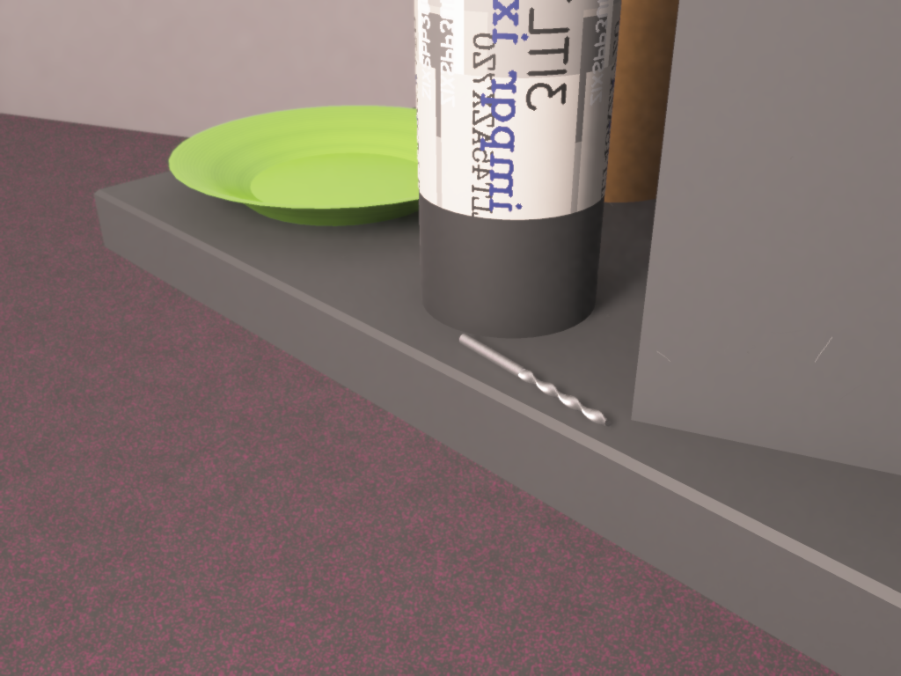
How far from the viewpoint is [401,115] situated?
0.447 metres

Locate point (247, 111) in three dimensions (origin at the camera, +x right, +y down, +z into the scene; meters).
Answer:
(-0.812, -0.907, 3.557)

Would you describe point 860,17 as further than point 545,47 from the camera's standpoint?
No

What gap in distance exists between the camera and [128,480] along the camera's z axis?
1725 mm

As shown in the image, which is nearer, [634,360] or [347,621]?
[634,360]

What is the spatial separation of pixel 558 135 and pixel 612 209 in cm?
13.3

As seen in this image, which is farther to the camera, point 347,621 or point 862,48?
point 347,621

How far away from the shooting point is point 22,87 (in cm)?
395.4

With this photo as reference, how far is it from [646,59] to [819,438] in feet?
0.629

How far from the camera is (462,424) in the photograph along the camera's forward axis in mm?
269

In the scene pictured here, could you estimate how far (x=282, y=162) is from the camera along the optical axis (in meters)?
0.423

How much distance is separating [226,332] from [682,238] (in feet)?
6.968

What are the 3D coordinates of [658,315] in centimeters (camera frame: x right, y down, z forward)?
(5.2, -0.6, 22.4)

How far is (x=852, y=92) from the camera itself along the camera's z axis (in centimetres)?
18.5

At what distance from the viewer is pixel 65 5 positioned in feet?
12.014

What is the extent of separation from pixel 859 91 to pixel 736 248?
0.043 meters

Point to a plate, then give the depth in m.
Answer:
(310, 164), 0.420 m

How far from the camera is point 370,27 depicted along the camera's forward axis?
10.478ft
